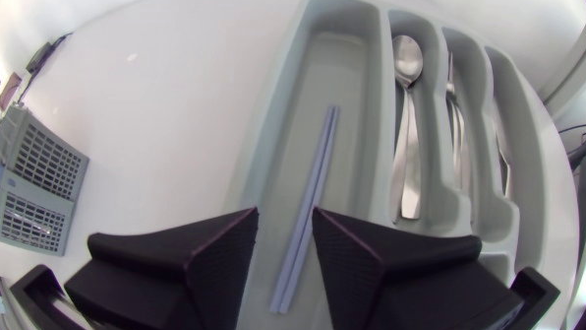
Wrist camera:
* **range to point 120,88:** 238 millimetres.
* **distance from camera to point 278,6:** 280 millimetres.
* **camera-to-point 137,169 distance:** 189 millimetres.
